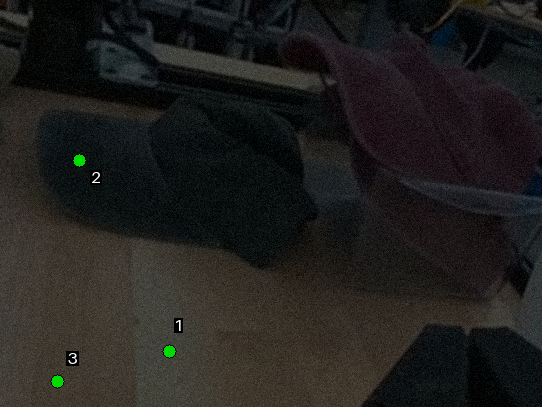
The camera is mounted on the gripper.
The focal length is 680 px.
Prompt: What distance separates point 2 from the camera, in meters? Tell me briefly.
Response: It's roughly 0.483 metres from the lens.

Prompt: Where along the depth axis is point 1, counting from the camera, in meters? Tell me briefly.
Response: Approximately 0.382 metres.

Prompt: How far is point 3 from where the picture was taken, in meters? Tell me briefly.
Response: About 0.349 metres from the camera.

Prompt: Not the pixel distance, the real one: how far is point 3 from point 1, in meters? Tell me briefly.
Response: That's roughly 0.058 metres.

